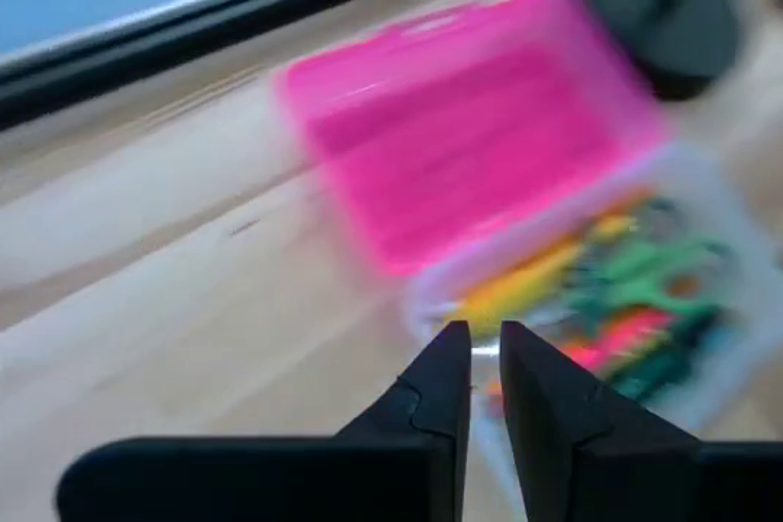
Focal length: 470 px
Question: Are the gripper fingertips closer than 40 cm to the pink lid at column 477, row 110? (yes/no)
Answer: Yes

